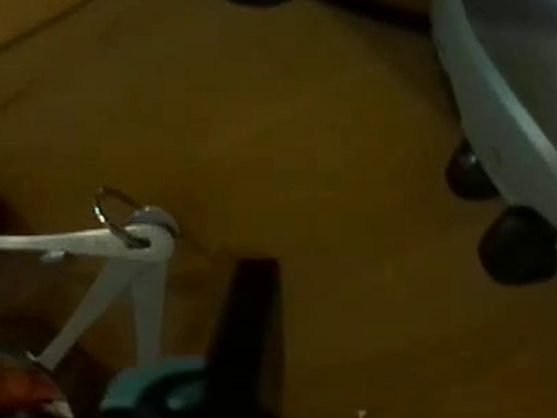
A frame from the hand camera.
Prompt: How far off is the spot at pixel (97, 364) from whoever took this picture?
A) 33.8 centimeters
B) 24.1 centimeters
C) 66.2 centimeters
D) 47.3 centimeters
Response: D) 47.3 centimeters

